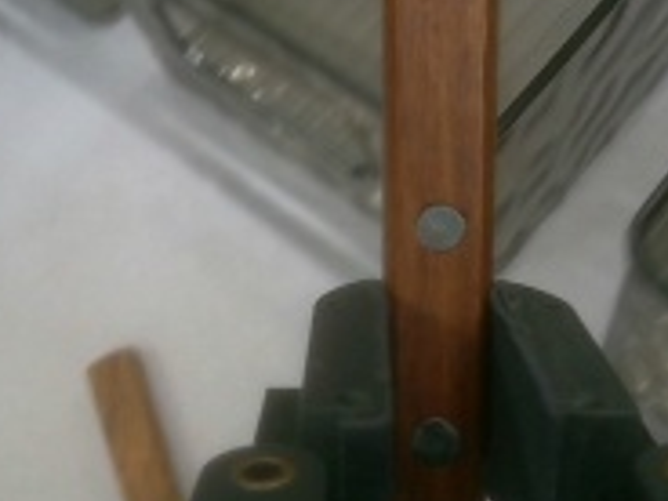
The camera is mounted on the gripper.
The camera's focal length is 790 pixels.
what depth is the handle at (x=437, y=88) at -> 0.084 meters
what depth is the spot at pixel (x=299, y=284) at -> 0.246 meters
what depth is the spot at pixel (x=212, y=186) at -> 0.269 meters
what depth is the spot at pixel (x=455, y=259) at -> 0.084 meters
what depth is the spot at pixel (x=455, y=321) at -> 0.085 meters
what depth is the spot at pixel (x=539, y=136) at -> 0.187 meters
